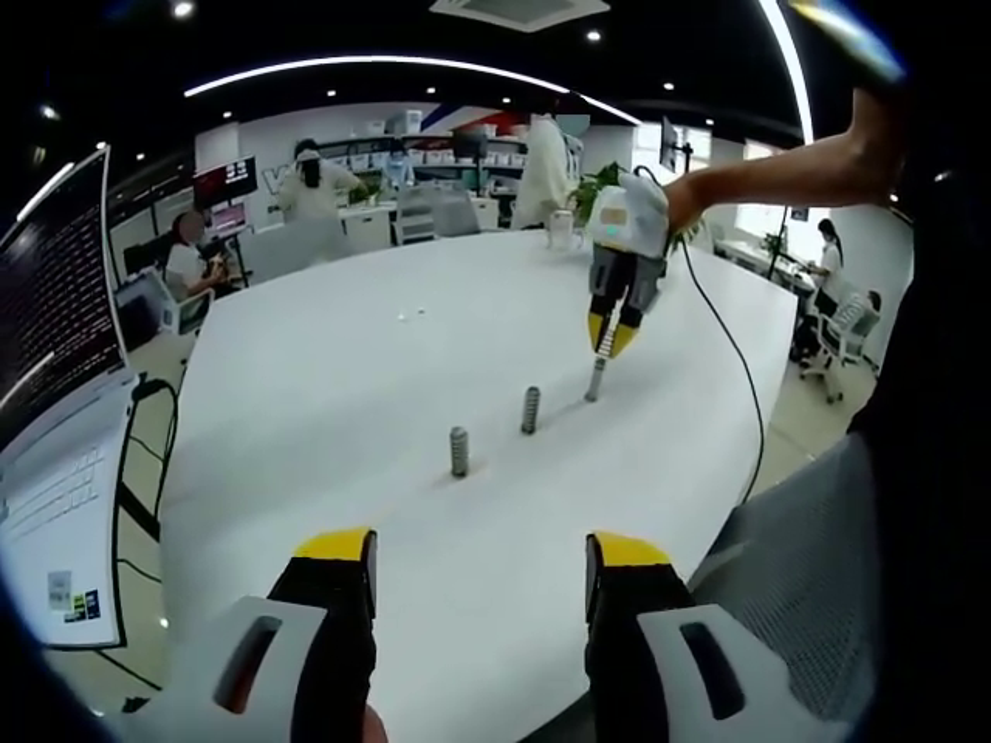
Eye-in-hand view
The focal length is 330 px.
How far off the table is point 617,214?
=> 232 millimeters
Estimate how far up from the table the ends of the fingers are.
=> 140 millimeters
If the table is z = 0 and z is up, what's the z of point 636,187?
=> 261 millimeters
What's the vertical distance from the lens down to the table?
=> 256 millimeters
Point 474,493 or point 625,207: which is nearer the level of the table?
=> point 474,493
